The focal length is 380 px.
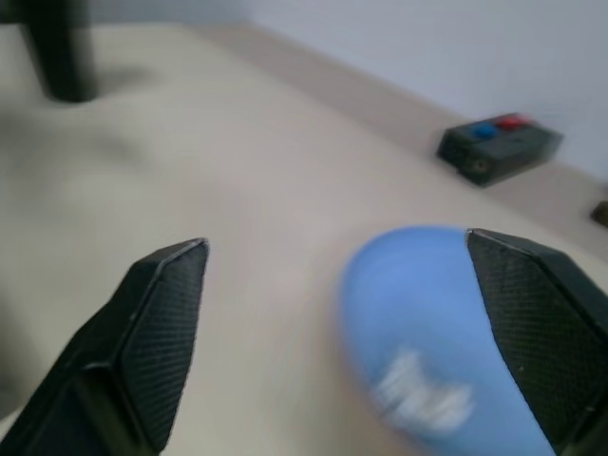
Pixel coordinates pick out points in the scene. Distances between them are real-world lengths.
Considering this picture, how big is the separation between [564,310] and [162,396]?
0.073 metres

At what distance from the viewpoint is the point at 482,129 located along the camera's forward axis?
0.459m

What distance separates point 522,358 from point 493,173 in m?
0.398

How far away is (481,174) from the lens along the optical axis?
42.7cm

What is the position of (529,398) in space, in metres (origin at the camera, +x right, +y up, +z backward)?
(0.045, -0.034, -0.073)

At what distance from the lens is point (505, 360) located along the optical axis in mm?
82

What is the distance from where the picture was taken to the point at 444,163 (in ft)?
1.495

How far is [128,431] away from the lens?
6.3 cm

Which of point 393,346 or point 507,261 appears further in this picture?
point 393,346

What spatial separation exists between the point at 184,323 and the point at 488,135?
46.8 cm

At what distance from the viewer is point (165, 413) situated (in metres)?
0.070

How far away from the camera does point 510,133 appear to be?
18.55 inches

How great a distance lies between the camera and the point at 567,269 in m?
0.070

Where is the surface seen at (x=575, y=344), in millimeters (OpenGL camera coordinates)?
(46, -20, -62)

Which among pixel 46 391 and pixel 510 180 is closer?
pixel 46 391

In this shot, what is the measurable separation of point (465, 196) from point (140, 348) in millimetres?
403

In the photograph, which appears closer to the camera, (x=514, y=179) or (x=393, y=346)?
(x=393, y=346)

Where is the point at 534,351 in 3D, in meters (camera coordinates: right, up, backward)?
(0.045, -0.024, -0.072)

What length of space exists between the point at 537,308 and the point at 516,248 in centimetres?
1.4

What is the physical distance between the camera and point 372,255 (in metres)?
0.282

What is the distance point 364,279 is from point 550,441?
0.200m

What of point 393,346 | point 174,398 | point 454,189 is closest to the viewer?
point 174,398

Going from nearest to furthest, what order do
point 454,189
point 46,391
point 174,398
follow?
point 46,391, point 174,398, point 454,189
